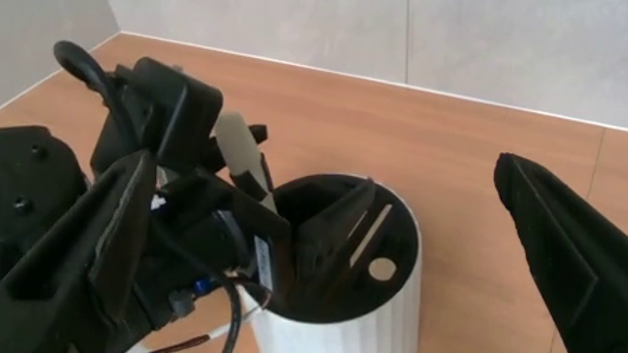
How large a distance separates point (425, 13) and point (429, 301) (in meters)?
0.451

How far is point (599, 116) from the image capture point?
70.0 cm

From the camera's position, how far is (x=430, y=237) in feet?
2.024

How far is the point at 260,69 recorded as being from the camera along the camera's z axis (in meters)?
0.968

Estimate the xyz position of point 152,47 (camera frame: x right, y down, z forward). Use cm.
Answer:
(-40.2, -32.1, 110.8)

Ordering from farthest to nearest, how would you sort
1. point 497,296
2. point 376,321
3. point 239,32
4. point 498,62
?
point 239,32, point 498,62, point 497,296, point 376,321

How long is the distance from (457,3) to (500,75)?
13.6 cm

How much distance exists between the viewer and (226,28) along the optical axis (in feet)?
3.199

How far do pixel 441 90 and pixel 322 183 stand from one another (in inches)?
19.02

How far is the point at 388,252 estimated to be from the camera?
0.367 m

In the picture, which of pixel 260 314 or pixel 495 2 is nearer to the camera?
pixel 260 314

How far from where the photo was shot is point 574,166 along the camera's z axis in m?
0.686

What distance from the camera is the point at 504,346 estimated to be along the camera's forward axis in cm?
50.0

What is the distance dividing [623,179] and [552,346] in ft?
1.001

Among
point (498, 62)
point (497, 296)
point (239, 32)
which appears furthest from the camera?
point (239, 32)

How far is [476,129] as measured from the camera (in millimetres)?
765

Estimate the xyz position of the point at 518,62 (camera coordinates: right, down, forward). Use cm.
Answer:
(31.4, -17.5, 70.8)

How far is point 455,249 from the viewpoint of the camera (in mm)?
599

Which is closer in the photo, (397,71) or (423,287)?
(423,287)

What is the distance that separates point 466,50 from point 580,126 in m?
0.213

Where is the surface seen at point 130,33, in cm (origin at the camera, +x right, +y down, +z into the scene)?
(-48.2, -37.5, 116.7)

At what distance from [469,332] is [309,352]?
246 millimetres
